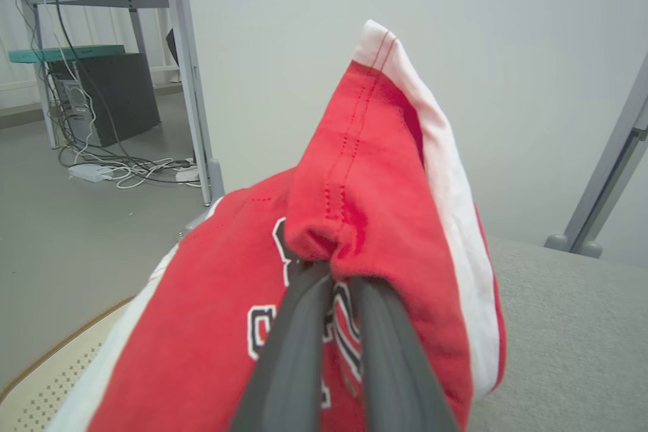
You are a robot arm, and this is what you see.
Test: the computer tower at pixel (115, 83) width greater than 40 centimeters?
yep

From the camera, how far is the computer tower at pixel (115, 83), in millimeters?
I'd say 1644 millimeters.

